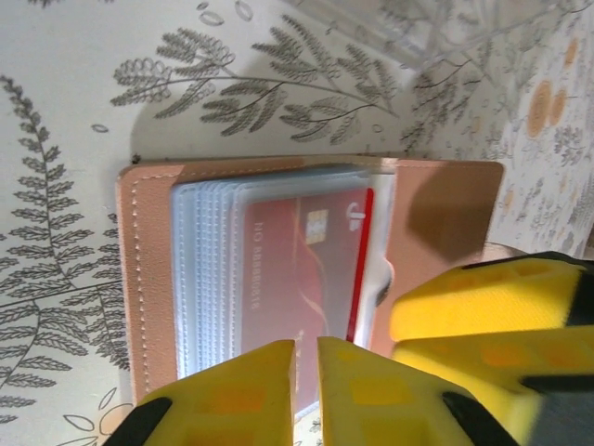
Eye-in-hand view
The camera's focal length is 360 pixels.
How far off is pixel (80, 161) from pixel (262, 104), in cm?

roughly 5.2 cm

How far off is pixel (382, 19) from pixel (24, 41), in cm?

roughly 10.9 cm

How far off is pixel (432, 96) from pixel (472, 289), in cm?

roughly 9.1 cm

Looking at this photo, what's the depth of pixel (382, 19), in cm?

roughly 12.9 cm

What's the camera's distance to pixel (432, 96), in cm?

roughly 16.6 cm

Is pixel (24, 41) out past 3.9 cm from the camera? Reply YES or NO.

YES

